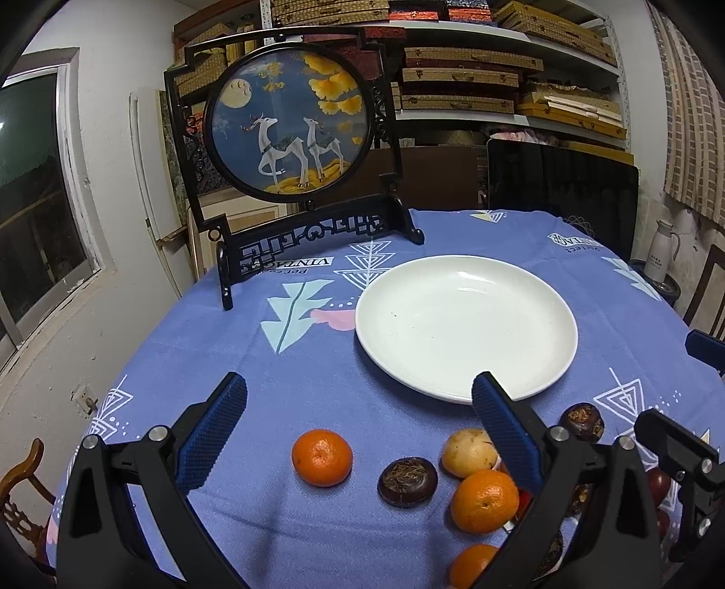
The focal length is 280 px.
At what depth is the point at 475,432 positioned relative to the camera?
17.3 centimetres

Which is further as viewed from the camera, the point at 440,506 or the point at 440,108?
the point at 440,108

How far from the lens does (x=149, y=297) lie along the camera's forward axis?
1073 mm

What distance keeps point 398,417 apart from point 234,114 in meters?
0.48

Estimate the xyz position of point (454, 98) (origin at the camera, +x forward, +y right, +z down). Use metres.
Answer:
(0.929, 0.415, -0.862)

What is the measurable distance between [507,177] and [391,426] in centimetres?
116.4

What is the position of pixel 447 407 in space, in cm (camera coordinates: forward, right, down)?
(22.4, 7.8, 9.7)

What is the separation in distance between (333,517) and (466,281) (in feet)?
1.08

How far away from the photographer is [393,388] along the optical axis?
25.1cm

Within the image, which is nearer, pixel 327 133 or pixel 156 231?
pixel 327 133

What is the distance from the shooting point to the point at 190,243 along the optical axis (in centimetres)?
127.0

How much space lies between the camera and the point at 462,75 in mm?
840

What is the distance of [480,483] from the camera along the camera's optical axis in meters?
0.13

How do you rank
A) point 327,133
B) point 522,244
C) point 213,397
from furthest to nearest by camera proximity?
point 522,244 → point 327,133 → point 213,397

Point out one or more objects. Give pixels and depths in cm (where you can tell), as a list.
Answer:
- white plate (535,362): 23.8 cm
- black stand (290,135): 40.3 cm
- dark water chestnut (406,481)
- pale round fruit (469,452): 16.1 cm

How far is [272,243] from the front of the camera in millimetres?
479

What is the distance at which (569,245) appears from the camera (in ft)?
1.45

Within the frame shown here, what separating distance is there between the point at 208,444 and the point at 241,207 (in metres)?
1.35
